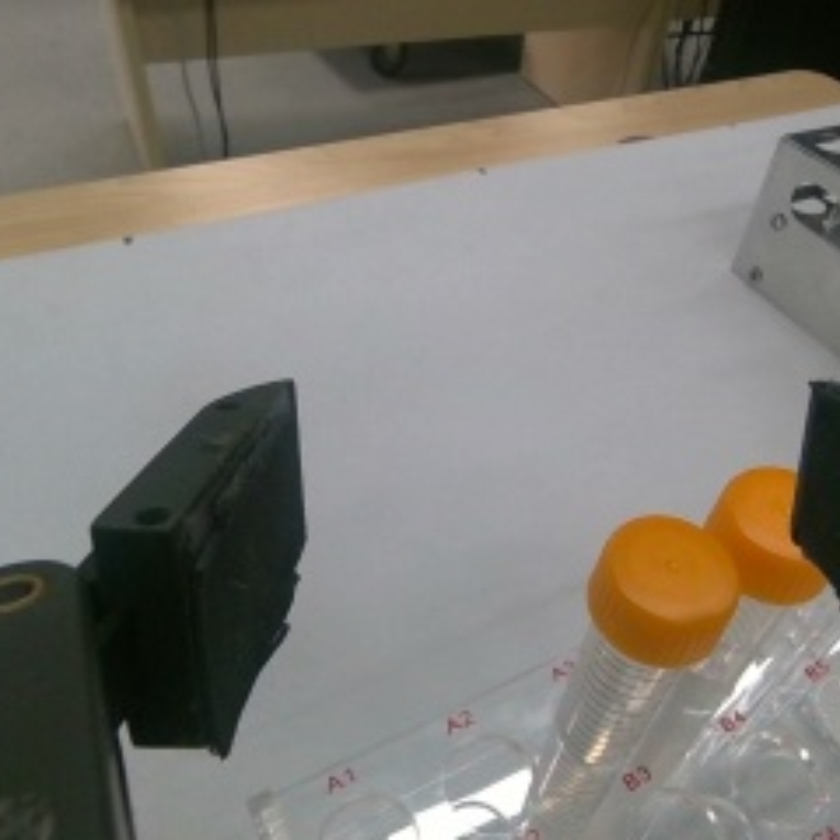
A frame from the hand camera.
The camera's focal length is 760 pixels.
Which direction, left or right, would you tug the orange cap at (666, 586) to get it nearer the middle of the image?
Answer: left
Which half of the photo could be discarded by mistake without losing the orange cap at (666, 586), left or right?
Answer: left
